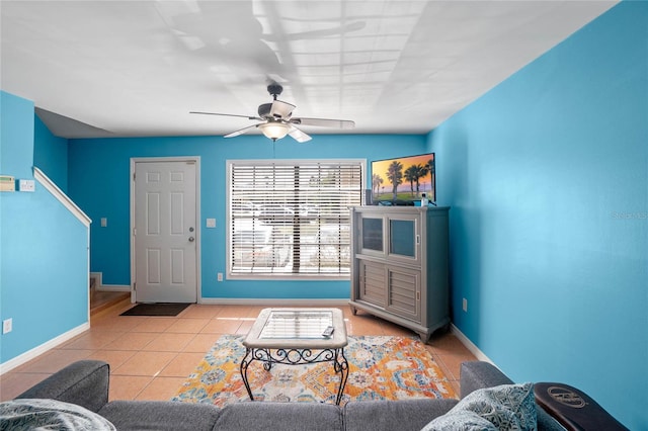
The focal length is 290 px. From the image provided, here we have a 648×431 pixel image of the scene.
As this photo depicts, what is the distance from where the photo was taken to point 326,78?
7.57 feet

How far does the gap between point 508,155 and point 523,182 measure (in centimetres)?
29

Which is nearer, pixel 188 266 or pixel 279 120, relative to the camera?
pixel 279 120

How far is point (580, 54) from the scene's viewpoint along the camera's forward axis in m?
1.65

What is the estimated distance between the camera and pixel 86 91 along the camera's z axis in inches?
102

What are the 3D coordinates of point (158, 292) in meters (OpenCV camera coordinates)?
(-2.38, 1.11, 4.24)

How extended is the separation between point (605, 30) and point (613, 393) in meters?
1.82

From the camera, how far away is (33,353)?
274 centimetres

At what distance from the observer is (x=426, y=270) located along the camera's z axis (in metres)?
2.98

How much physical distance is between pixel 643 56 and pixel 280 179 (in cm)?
353

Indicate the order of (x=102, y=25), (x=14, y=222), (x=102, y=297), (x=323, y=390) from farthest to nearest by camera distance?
(x=102, y=297) → (x=14, y=222) → (x=323, y=390) → (x=102, y=25)

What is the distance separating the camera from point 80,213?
10.7 feet

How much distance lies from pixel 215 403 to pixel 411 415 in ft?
4.94

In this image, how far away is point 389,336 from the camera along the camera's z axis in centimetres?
313

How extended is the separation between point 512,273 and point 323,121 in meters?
1.90

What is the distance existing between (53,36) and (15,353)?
2.67 meters

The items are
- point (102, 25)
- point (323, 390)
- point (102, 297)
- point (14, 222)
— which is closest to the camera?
point (102, 25)

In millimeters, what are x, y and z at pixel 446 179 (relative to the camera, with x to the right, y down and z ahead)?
(1460, -430, 3527)

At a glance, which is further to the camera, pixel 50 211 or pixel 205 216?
pixel 205 216

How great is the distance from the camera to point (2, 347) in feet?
8.22

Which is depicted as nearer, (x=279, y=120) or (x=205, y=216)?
(x=279, y=120)

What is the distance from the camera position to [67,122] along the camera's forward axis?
12.6ft

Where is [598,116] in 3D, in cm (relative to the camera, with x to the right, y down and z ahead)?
(143, -51, 153)
